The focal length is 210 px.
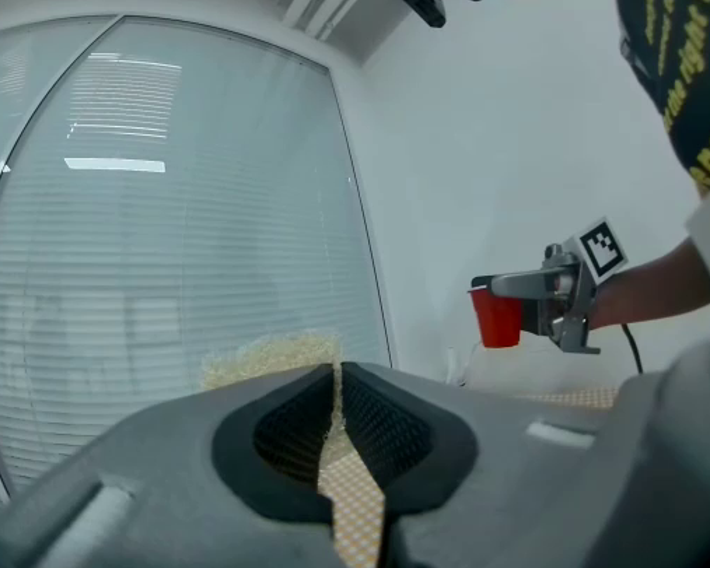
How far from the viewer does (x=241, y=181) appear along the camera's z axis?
465mm

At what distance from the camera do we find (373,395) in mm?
86

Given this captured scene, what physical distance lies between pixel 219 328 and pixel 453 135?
3.373ft

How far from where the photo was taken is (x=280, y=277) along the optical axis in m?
0.50

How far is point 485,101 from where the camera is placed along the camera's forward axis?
0.57 metres

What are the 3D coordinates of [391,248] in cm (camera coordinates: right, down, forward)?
(13.3, -12.8, 75.0)

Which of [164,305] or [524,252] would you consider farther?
[524,252]

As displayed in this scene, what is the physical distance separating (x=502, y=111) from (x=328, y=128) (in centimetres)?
67.5

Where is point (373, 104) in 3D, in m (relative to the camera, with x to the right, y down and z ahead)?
(0.125, -1.038, 0.973)

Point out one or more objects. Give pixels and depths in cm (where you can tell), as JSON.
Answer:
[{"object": "cup", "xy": [496, 316], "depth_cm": 23.8}, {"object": "scrubber", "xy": [266, 358]}]

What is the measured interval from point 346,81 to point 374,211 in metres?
0.88

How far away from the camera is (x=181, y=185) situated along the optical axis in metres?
0.36

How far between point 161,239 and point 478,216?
929 mm

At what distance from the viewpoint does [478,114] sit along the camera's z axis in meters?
0.61

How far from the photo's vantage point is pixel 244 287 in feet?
1.44

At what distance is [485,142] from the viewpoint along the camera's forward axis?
0.61 metres

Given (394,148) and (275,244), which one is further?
(394,148)
